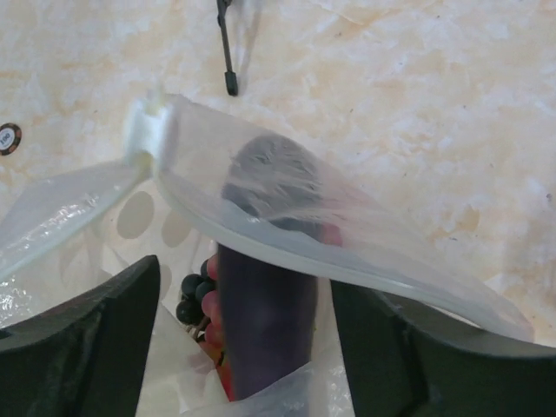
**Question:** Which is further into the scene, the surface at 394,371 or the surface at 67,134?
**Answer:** the surface at 67,134

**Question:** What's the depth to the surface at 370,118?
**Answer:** about 13.0 in

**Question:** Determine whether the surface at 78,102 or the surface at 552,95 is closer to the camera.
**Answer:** the surface at 552,95

